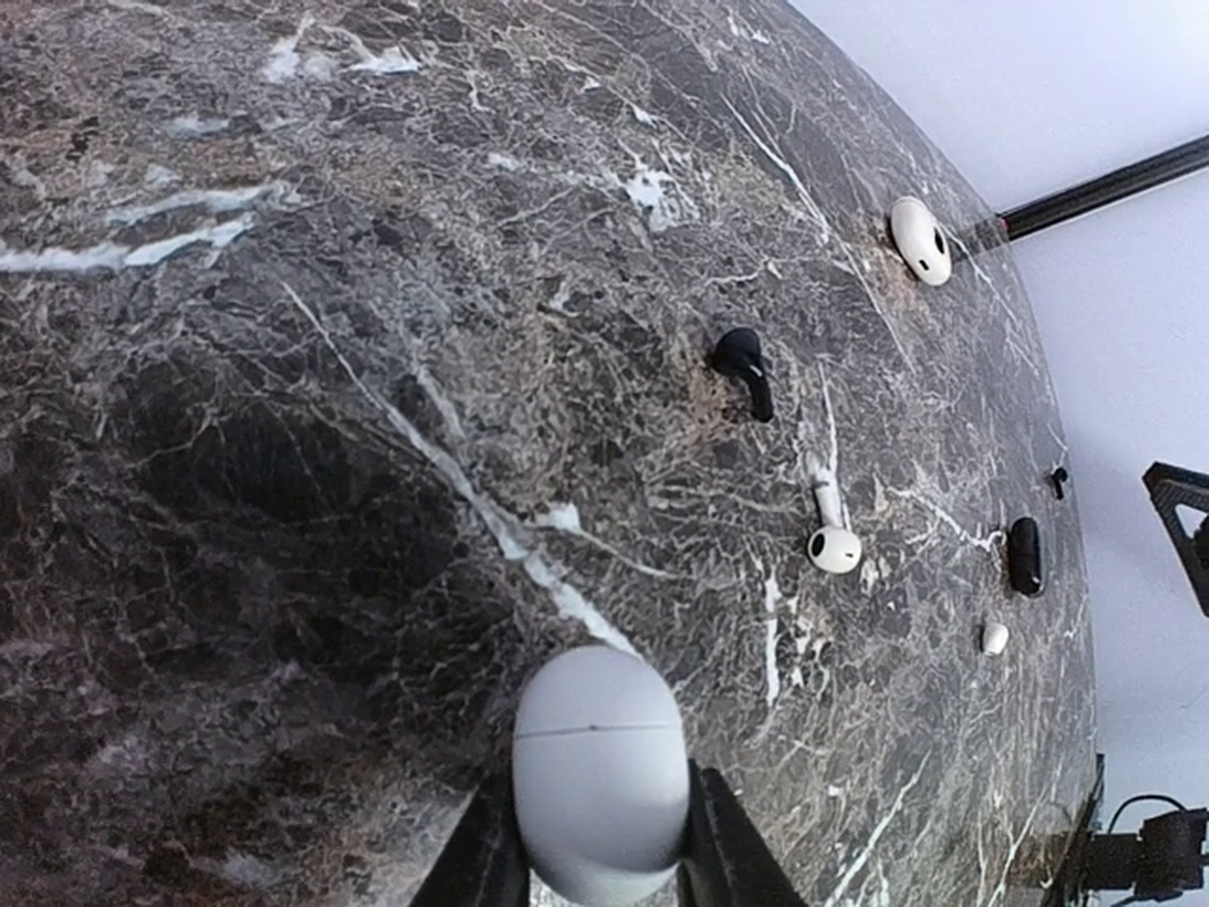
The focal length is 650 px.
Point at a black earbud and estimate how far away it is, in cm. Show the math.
Position in the image: (745, 365)
Opposite edges: (722, 337), (771, 395)
Span in pixels = √((771 − 722)² + (395 − 337)²) = 76 px
True span ≈ 2.3 cm
Depth = focal length × true span ÷ span in pixels = 650 × 2.3 ÷ 76 = 19.7 cm
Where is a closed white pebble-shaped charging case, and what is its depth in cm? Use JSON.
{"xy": [601, 766], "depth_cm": 8.6}
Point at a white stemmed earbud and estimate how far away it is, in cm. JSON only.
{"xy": [832, 539], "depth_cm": 19.9}
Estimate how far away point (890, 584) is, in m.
0.24
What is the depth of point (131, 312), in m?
0.09
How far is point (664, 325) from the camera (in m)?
0.18
